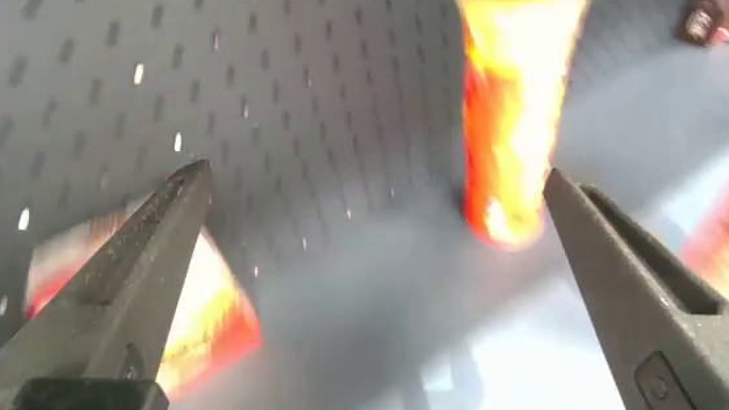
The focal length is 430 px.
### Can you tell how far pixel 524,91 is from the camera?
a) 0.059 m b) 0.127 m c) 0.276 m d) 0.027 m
c)

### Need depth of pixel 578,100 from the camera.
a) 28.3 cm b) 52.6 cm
b)

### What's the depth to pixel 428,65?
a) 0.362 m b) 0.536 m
a)

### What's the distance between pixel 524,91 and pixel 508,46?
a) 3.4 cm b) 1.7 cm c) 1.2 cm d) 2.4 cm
a)

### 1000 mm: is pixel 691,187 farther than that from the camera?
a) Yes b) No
b)

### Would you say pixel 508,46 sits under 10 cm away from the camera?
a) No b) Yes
a)

